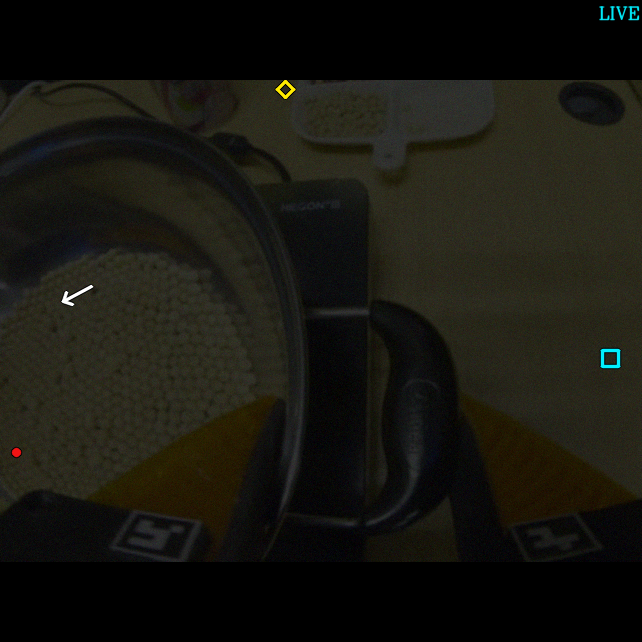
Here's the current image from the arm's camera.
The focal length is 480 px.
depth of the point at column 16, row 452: 0.208m.
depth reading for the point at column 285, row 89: 0.367m.
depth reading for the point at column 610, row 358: 0.219m.
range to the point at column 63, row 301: 0.236m.
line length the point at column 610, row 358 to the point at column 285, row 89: 0.347m.
